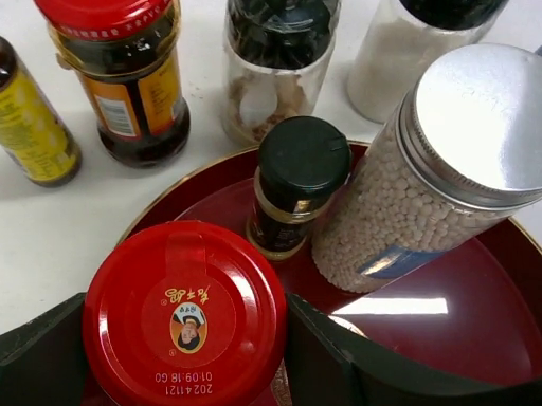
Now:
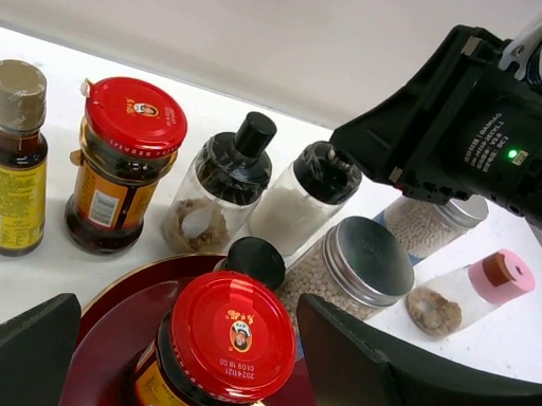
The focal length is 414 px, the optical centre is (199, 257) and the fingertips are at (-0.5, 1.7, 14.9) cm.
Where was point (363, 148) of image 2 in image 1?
out of view
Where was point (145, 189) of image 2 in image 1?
[151, 80]
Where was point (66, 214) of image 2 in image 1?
[97, 125]
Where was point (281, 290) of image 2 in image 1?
[350, 189]
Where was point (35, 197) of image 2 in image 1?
[32, 121]
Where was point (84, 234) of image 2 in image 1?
[117, 148]
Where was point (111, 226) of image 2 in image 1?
[137, 135]
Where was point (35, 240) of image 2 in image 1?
[68, 166]
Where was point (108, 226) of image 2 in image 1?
[134, 136]
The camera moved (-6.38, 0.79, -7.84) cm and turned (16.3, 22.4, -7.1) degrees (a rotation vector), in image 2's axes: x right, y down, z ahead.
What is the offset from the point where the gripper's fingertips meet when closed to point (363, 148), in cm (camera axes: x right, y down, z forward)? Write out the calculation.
Match in image 1: out of view, so can't triangulate
Depth ≈ 29.9 cm
Right of the camera = (x - centre x) · depth / focal length = (363 - 199) · 29.9 / 414 = 11.8 cm
Down from the camera = (y - centre y) · depth / focal length = (148 - 257) · 29.9 / 414 = -7.9 cm
From the fingertips = (right, down, depth) - fingertips = (11.8, -7.9, 29.9) - (-0.5, 1.7, 14.9) = (12.3, -9.6, 15.0) cm
Between the fingers? no
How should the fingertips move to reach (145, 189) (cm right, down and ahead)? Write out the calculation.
Match in image 1: (151, 80)
Lens distortion: small
Without the rotation = (151, 80) rotated by (-16.3, -22.4, 7.1) degrees = (-2, 181)
Disparity in x = -2 - 145 = -147 px
Pixels from centre = -2 - 199 = -201 px
Depth = (focal length · move right - pixels from centre · move ahead) / disparity = (414 · (-6.38) - (-201) · (-7.84)) / (-147) = (-2641.32 - 1575.84) / (-147) = -4217.16 / (-147) = 28.7 cm
Right of the camera = (x - centre x) · depth / focal length = (145 - 199) · 28.7 / 414 = -3.7 cm
Down from the camera = (y - centre y) · depth / focal length = (189 - 257) · 28.7 / 414 = -4.7 cm
From the fingertips = (right, down, depth) - fingertips = (-3.7, -4.7, 28.7) - (-0.5, 1.7, 14.9) = (-3.2, -6.4, 13.8) cm
Between the fingers? no
